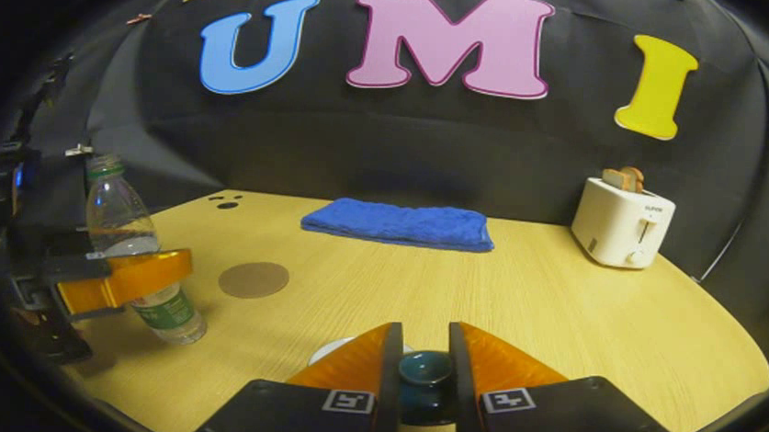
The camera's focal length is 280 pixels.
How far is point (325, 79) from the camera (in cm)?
44.1
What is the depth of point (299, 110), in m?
0.493
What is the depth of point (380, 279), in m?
0.354
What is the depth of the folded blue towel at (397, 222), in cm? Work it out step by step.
True span ~ 33.4 cm
Endpoints: (308, 214), (489, 232)
Apparent span = sqrt((489 - 308)**2 + (232 - 214)**2) = 182 px
Distance = focal length * true span / apparent span = 280 * 33.4 / 182 = 51.4 cm
